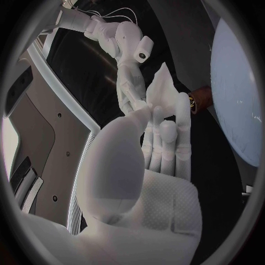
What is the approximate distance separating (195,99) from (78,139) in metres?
1.556

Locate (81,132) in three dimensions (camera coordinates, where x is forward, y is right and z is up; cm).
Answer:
(122.0, -98.3, 1.4)

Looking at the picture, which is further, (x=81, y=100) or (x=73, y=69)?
(x=81, y=100)

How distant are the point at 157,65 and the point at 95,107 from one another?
49.13 inches

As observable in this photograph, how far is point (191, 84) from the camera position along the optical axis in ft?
1.139

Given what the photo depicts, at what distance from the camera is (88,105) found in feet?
4.287

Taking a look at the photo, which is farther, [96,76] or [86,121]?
[86,121]

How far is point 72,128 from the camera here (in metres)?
1.072

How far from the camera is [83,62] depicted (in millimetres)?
796

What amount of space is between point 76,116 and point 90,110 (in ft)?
1.064

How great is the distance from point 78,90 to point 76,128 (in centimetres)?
57.7

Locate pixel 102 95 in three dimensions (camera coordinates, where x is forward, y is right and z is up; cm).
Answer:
(116.9, -52.3, 52.5)

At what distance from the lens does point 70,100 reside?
3.573 ft

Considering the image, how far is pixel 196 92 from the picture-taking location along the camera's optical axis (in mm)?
232

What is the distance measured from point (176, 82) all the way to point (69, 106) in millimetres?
1827

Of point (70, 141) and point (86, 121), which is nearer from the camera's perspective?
point (70, 141)

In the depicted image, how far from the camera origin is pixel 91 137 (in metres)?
1.404

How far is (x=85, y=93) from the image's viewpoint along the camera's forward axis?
3.748 feet

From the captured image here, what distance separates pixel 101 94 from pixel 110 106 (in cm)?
24.3

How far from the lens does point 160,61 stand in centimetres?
82.2

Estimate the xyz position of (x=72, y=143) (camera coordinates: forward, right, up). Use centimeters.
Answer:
(102.5, -103.5, -14.6)
